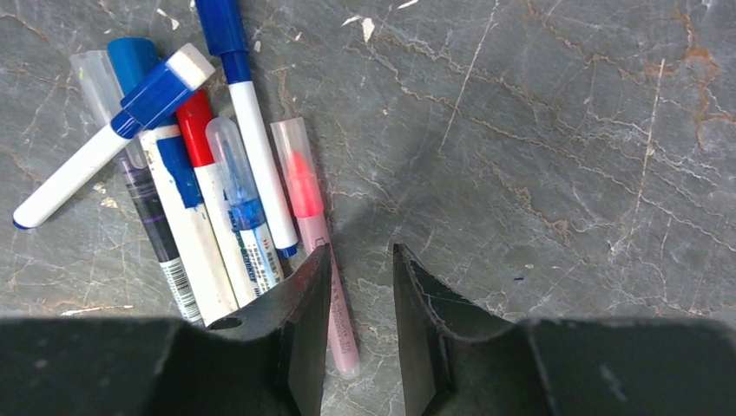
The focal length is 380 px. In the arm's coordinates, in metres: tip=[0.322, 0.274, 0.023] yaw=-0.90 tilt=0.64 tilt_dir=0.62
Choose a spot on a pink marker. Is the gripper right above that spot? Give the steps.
Pink marker: pixel (290, 132)
Spot straight below the gripper: (361, 239)
Gap right in the picture ≈ -0.027 m
Gap up in the picture ≈ 0.046 m
Picture right, in the arm's axes = (cos(yaw), sin(yaw)) = (cos(-0.90), sin(-0.90)) = (0.622, -0.783)
Picture up, in the arm's axes = (-sin(yaw), cos(yaw)) = (0.783, 0.622)
Move = gap right * picture right + gap up * picture up = -0.027 * (0.622, -0.783) + 0.046 * (0.783, 0.622) = (0.019, 0.050) m
Goal = tip + move = (0.322, 0.274) + (0.019, 0.050) = (0.341, 0.324) m
Distance to move = sqrt(0.019^2 + 0.050^2) = 0.053 m
Lined up (within 0.02 m)? 0.053 >= 0.02, so no
